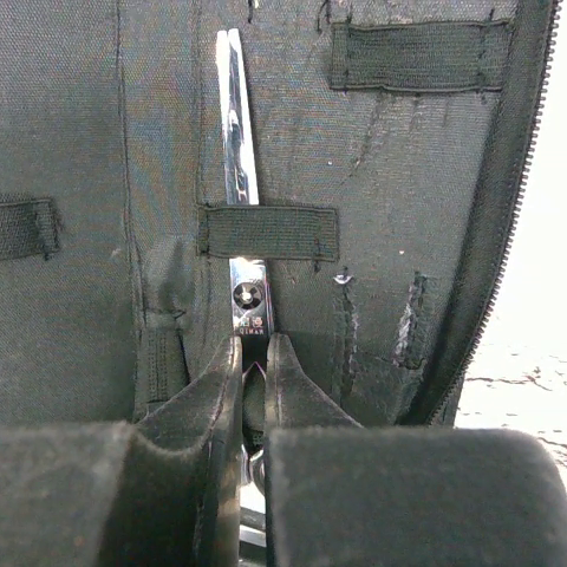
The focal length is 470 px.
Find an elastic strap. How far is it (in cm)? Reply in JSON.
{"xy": [267, 232], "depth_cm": 13.6}
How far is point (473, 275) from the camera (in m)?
0.130
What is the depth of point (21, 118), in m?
0.135
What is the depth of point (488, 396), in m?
0.148
